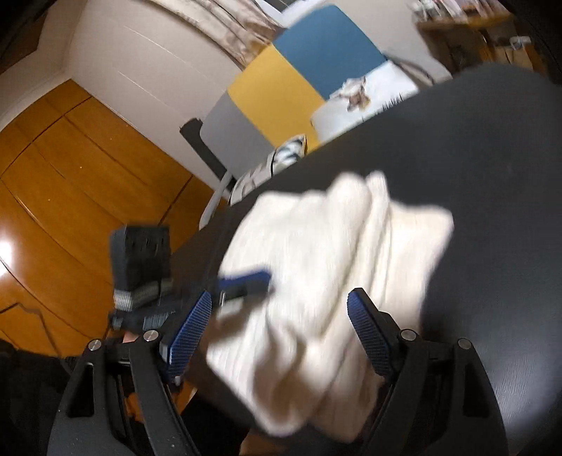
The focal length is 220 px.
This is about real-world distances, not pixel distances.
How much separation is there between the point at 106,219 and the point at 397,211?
1592 millimetres

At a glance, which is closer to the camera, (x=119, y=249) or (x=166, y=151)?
(x=119, y=249)

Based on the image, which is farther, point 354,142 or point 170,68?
point 170,68

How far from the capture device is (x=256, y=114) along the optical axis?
39.87 inches

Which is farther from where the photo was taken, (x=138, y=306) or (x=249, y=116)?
(x=249, y=116)

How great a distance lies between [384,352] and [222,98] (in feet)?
4.28

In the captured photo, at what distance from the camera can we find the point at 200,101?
123.8 centimetres

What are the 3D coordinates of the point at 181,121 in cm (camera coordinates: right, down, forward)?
(-72.6, -86.5, 137.8)

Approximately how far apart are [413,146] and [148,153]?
186.9 cm

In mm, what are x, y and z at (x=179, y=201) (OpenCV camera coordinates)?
(-787, -266, 1611)

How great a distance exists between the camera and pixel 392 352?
0.216ft

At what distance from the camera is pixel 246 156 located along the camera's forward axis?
4.004 ft

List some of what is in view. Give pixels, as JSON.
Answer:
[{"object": "wooden floor", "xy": [52, 175]}, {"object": "sweater", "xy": [316, 245]}]

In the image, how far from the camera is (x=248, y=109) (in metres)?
1.01

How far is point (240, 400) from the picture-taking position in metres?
0.22

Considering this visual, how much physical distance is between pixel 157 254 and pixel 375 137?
39.3 centimetres

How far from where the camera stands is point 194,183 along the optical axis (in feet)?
5.79

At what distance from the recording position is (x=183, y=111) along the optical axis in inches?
51.39
